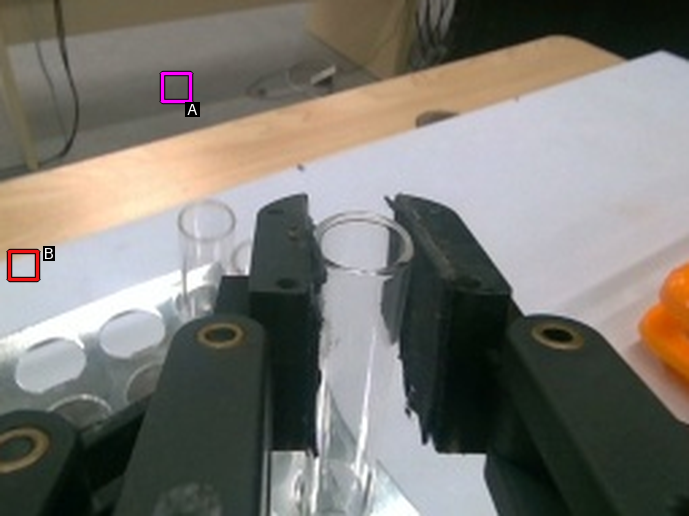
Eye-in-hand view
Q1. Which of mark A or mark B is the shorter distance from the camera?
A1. mark B

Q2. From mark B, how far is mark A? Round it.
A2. ~168 centimeters

